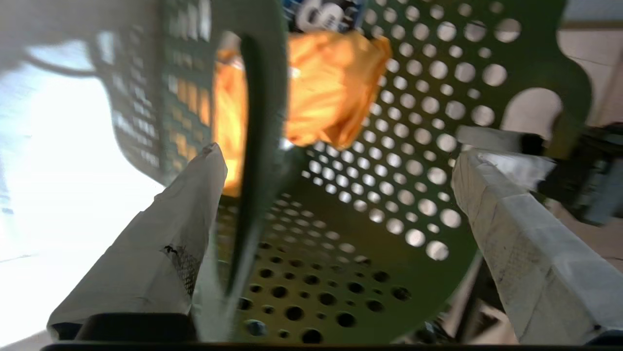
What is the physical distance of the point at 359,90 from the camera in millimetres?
341

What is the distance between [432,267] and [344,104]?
0.633ft

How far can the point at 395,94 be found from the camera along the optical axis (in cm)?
33.6

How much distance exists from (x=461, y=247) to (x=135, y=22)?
1.419 feet

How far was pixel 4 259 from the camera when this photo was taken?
0.360 metres

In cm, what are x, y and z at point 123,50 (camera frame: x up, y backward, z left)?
(15.2, -36.8, 22.3)

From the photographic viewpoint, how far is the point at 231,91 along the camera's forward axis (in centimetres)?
30.1

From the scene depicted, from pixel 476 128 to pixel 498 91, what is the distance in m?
0.035

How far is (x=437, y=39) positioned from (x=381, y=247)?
0.719ft

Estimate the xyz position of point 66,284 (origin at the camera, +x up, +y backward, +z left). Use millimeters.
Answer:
(-137, -405, 322)

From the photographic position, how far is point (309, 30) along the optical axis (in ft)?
1.056

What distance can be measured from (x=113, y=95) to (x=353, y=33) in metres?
0.292

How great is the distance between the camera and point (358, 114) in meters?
0.350

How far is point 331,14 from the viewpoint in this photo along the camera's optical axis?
0.324m

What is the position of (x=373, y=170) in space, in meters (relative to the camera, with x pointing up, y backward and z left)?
(0.010, -0.365, -0.070)

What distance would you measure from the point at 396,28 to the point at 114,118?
1.143ft

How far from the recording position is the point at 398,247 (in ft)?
1.113

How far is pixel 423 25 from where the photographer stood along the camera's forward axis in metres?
0.309
